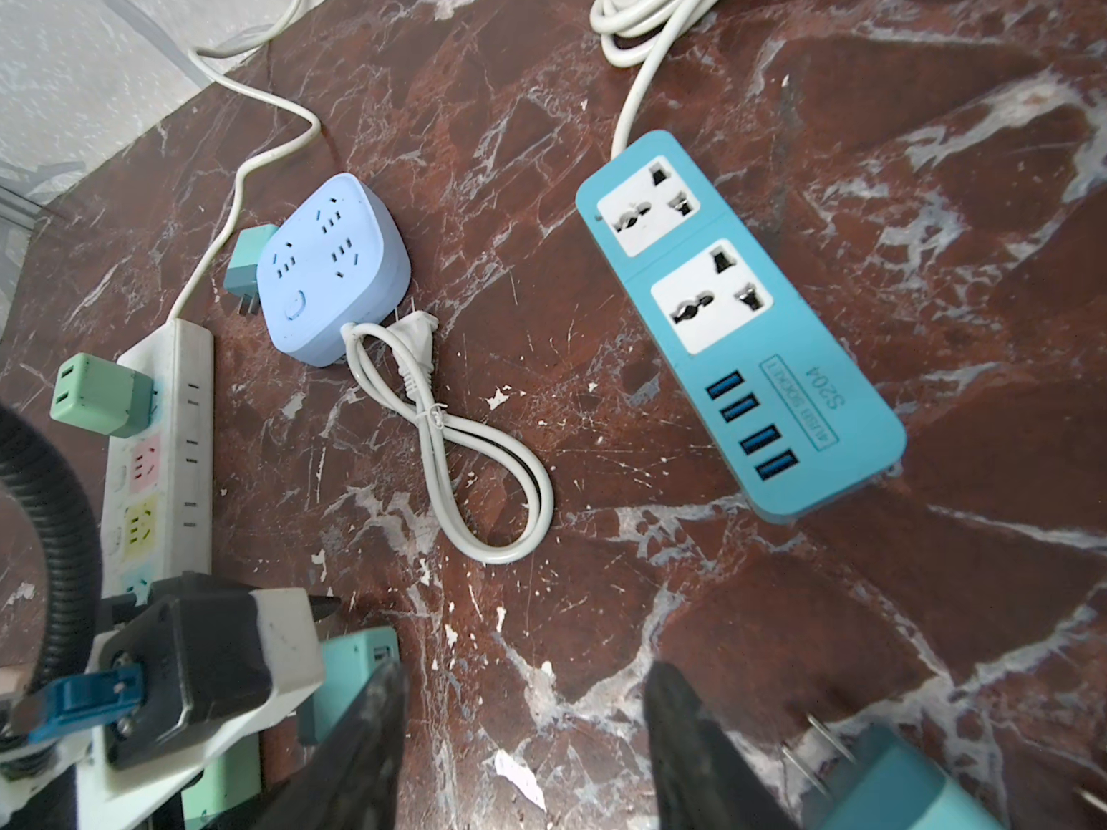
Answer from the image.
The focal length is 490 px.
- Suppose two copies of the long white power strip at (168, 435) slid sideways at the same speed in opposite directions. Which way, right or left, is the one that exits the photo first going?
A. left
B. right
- A.
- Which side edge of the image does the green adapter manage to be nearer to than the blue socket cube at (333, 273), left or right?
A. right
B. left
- B.
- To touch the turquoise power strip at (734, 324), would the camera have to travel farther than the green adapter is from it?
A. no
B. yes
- A.
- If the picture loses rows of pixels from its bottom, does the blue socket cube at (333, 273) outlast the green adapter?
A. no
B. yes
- B.
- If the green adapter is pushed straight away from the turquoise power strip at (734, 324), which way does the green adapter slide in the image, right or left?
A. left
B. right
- A.
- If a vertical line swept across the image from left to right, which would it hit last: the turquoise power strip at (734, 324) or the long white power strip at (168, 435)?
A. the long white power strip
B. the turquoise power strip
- B.
